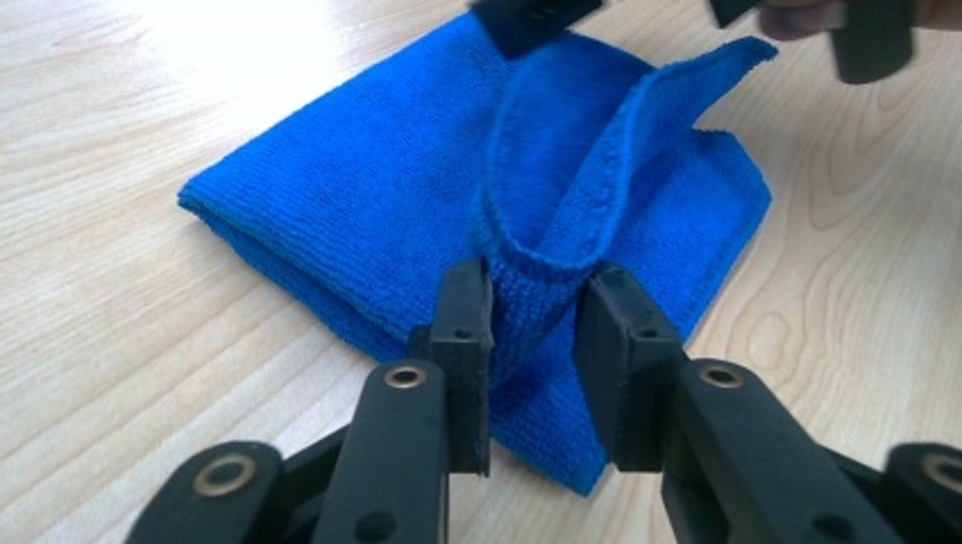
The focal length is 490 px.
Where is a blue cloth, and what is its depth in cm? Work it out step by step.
Pixel: (529, 164)
Opposite edges: (374, 68), (710, 295)
Apparent size = √((710 − 374)² + (295 − 68)²) = 405 px
True size ≈ 14.4 cm
Distance from the camera = focal length × true size / apparent size = 490 × 14.4 / 405 = 17.4 cm
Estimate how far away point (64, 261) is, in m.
0.142
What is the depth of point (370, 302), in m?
0.128
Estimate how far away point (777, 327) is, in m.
0.164
